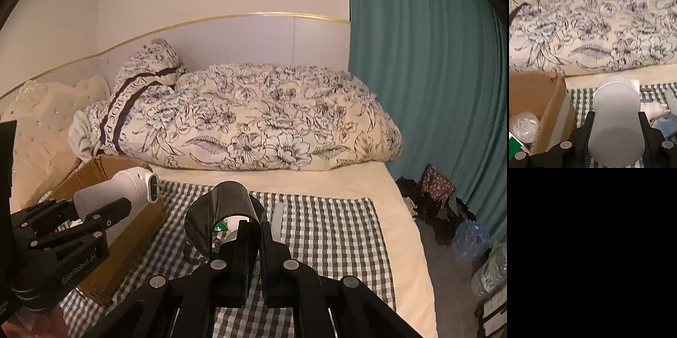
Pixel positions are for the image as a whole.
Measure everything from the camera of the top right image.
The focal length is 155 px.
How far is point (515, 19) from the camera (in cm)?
45.8
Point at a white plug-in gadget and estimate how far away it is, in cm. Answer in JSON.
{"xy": [615, 123], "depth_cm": 8.8}
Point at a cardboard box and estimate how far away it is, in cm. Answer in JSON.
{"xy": [521, 91], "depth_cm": 31.8}
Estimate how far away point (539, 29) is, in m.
0.465
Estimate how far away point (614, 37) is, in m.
0.506
